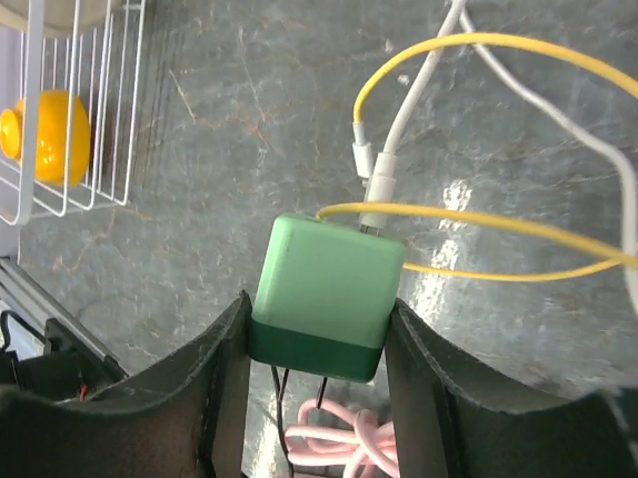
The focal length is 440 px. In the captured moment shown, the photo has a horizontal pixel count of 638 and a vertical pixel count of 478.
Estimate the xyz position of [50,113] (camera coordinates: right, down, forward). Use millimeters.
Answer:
(-282, -131, 460)

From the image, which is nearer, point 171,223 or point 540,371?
point 540,371

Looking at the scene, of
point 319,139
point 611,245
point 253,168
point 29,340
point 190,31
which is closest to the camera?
point 611,245

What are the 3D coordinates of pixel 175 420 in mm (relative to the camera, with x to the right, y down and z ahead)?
(-22, 28, 67)

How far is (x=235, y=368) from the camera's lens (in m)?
0.11

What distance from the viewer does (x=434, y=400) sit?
0.250ft

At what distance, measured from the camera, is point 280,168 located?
0.34 metres

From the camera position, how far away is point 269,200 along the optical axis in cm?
35.2

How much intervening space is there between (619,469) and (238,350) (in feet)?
0.30

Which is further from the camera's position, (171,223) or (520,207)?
(171,223)

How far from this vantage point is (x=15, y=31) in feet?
2.14

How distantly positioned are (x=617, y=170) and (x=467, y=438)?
20.5cm

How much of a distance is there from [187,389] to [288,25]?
1.039 ft

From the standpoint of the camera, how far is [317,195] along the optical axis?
12.69 inches

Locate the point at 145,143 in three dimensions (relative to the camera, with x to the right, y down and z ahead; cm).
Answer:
(-18.0, -9.9, 45.5)

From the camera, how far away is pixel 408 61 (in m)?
0.27

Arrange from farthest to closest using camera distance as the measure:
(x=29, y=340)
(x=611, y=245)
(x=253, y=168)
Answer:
(x=29, y=340) > (x=253, y=168) > (x=611, y=245)

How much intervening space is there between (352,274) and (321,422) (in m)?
0.24

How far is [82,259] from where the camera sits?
21.82 inches

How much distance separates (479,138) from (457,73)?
1.62 inches

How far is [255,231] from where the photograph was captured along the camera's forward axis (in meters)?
0.36

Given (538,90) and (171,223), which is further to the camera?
(171,223)

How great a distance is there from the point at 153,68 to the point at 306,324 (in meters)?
0.40
